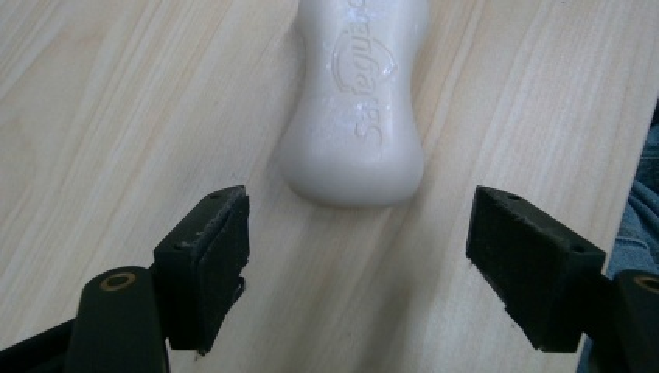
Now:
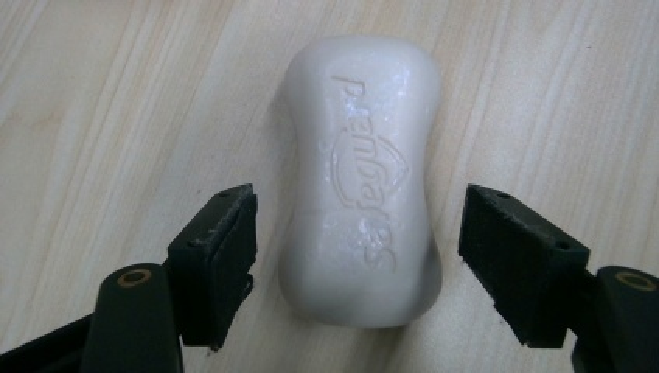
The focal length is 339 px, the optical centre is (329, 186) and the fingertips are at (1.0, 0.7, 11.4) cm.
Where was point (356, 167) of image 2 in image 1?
[353, 61]
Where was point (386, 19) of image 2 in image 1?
out of view
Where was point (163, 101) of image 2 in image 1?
[192, 28]
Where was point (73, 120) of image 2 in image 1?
[113, 38]
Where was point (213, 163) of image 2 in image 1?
[231, 81]
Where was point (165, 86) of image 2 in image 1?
[195, 15]
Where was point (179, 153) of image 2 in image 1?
[202, 70]
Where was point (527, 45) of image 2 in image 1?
out of view
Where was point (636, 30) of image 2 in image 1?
out of view
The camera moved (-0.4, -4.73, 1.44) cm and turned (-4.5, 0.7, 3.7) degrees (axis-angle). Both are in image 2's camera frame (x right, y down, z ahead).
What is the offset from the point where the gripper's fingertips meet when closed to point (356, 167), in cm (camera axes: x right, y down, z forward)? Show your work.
In image 1: (353, 61)
Lens distortion: small
Corrected for the turn = (353, 61) rotated by (4.5, -0.7, -3.7) degrees = (340, 29)
Shift in y = 29 - 167 = -138 px
Pixels from centre = 29 - 186 = -157 px
Depth = (focal length × move down - pixels from centre × move ahead) / shift = (339 × (-4.73) - (-157) × 1.44) / (-138) = (-1603.47 - (-226.08)) / (-138) = -1377.39 / (-138) = 10.0 cm
Right of the camera = (x - centre x) × depth / focal length = (356 - 329) × 10.0 / 339 = 0.8 cm
Down from the camera = (y - centre y) × depth / focal length = (167 - 186) × 10.0 / 339 = -0.6 cm
From the fingertips = (right, down, depth) - fingertips = (0.8, -0.6, 10.0) - (1.0, 0.7, 11.4) = (-0.2, -1.3, -1.4) cm
Between the fingers? maybe
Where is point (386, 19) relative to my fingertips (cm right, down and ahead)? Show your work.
In image 1: out of view, so can't triangulate
Estimated depth ≈ 13.5 cm
Right of the camera = (x - centre x) × depth / focal length = (386 - 329) × 13.5 / 339 = 2.3 cm
Down from the camera = (y - centre y) × depth / focal length = (19 - 186) × 13.5 / 339 = -6.7 cm
From the fingertips = (right, down, depth) - fingertips = (2.3, -6.7, 13.5) - (1.0, 0.7, 11.4) = (1.3, -7.4, 2.1) cm
Between the fingers? no
